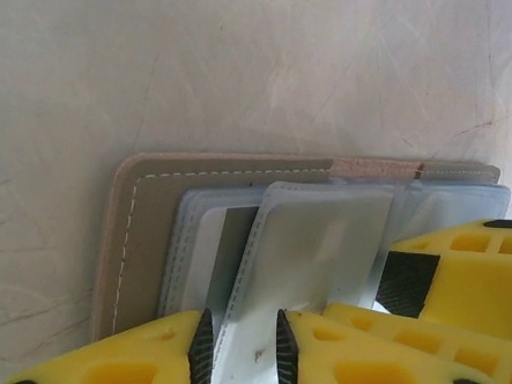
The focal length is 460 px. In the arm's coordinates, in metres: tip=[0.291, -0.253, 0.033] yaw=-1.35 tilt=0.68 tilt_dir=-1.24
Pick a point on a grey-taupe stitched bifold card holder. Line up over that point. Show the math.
Grey-taupe stitched bifold card holder: at (150, 181)
Going straight down, the gripper lands at: (224, 316)
Error right in the picture: about -0.013 m
Error up in the picture: about 0.034 m
Picture right, in the arm's axes = (cos(yaw), sin(yaw)) = (cos(-1.35), sin(-1.35)) = (0.219, -0.976)
Picture up, in the arm's axes = (-sin(yaw), cos(yaw)) = (0.976, 0.219)
Move = error right * picture right + error up * picture up = -0.013 * (0.219, -0.976) + 0.034 * (0.976, 0.219) = (0.030, 0.020) m
New position = tip + move = (0.291, -0.253) + (0.030, 0.020) = (0.321, -0.233) m
Distance to move = sqrt(0.030^2 + 0.020^2) = 0.036 m
Already lined up (within 0.02 m)? 0.036 >= 0.02, so no
